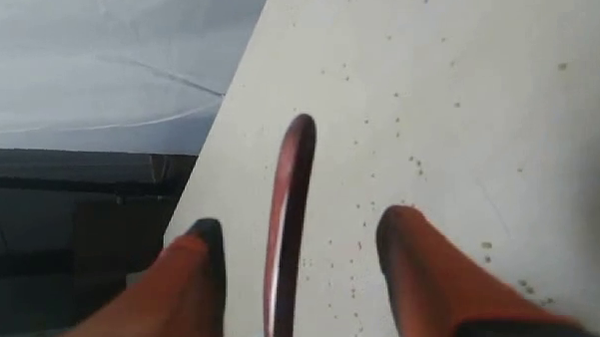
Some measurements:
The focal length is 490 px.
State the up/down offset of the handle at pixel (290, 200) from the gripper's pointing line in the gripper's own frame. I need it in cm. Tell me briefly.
2.4 cm up in the tool frame.
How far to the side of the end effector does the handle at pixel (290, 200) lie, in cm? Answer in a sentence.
It's 0.4 cm to the left.
